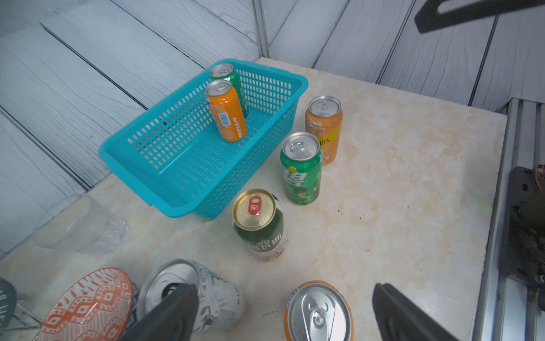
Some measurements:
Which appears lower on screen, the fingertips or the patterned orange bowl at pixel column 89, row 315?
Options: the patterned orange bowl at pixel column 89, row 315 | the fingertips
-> the patterned orange bowl at pixel column 89, row 315
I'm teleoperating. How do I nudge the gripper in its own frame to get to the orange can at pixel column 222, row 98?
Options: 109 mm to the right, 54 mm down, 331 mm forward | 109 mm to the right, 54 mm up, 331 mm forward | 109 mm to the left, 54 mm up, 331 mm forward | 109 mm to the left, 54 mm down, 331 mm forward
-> 109 mm to the left, 54 mm up, 331 mm forward
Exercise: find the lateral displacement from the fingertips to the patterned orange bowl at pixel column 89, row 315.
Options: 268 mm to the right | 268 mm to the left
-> 268 mm to the left
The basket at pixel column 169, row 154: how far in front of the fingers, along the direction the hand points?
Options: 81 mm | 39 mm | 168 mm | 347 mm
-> 347 mm
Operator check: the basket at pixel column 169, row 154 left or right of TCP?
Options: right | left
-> left
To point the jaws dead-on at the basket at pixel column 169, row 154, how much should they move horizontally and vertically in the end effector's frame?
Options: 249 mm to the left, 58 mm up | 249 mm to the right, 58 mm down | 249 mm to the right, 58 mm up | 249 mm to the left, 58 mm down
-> 249 mm to the left, 58 mm down
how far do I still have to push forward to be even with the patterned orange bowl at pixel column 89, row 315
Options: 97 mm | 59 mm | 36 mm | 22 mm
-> 97 mm
